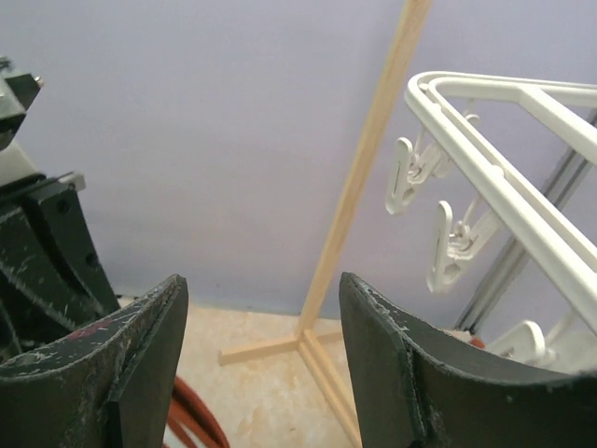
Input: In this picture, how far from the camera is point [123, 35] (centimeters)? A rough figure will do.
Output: 49 centimeters
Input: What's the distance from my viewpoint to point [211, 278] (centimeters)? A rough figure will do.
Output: 72 centimeters
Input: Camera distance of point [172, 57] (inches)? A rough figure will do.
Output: 20 inches
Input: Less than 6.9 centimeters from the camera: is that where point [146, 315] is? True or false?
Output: false
